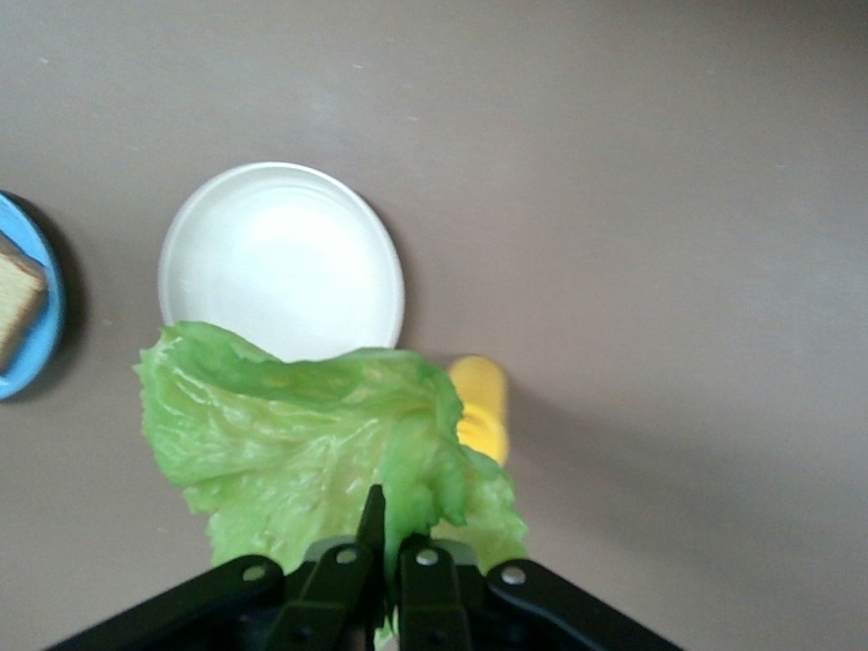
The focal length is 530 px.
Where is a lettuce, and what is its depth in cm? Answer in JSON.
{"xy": [273, 446], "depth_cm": 17.2}
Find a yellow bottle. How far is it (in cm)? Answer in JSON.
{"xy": [478, 376], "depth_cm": 36.3}
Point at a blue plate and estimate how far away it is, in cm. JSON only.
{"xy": [31, 358], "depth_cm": 45.5}
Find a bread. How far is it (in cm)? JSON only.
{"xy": [22, 274], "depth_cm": 44.3}
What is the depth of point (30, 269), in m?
0.442
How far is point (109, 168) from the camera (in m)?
0.441
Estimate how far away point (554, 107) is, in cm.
37.9
